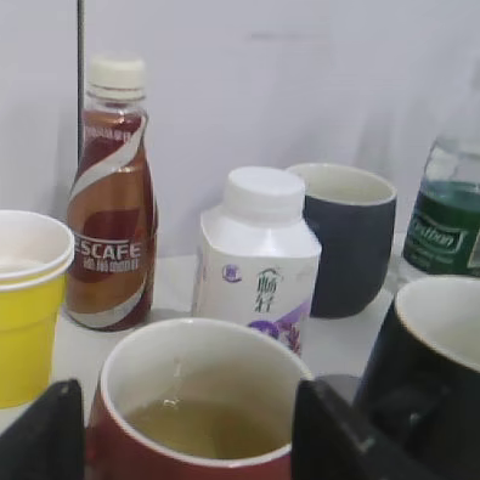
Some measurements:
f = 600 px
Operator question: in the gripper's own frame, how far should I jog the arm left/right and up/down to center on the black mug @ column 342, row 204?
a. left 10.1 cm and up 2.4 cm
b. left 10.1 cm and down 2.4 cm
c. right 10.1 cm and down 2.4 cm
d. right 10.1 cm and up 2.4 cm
c

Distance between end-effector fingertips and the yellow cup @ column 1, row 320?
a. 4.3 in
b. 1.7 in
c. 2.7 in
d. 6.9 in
d

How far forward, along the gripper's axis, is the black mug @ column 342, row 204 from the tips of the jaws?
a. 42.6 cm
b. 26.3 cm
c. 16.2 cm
b

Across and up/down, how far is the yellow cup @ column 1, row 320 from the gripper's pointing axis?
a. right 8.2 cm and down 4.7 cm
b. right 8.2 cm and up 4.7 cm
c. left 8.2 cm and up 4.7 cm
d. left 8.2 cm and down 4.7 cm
d

